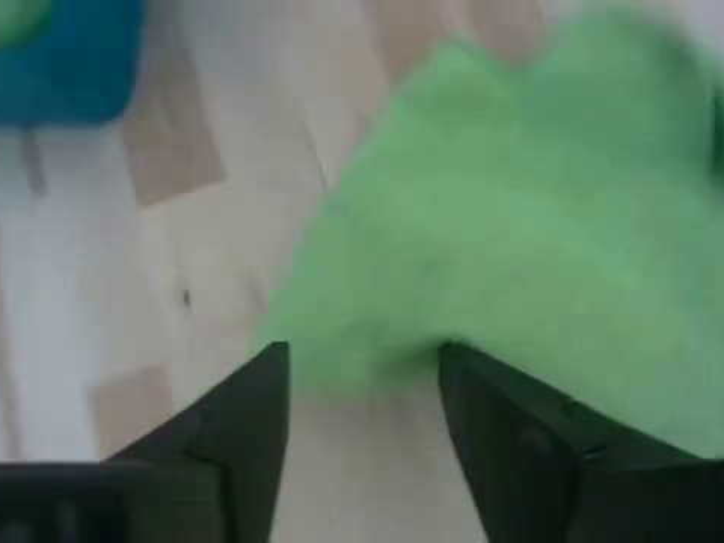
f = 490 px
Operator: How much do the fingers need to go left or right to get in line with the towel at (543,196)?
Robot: 2.7 inches right
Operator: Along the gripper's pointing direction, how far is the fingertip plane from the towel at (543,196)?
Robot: Approximately 3.0 inches
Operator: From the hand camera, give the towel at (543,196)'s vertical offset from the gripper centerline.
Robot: 0.8 inches up
